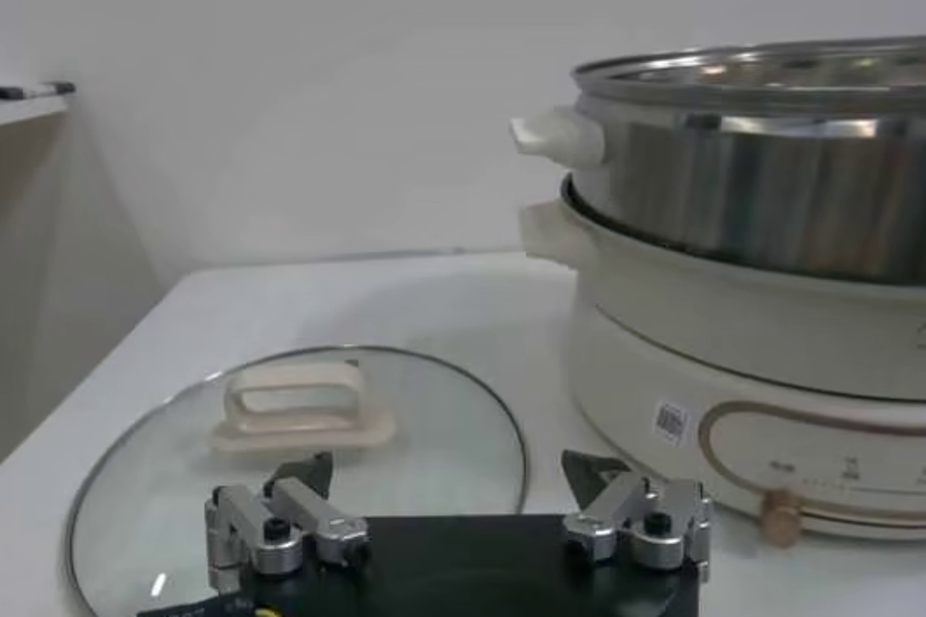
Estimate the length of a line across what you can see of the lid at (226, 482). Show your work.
True span ≈ 29.6 cm
Opposite edges: (67, 528), (501, 403)
Span in the image = √((501 − 67)² + (528 − 403)²) = 452 px
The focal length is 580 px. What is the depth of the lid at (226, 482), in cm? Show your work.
Distance = focal length × true span / span in the image = 580 × 29.6 / 452 = 38.0 cm
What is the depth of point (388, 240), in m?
0.703
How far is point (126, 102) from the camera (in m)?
0.636
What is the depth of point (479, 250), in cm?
70.3
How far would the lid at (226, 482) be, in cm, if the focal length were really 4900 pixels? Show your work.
Distance = focal length × true span / span in the image = 4900 × 29.6 / 452 = 320.9 cm
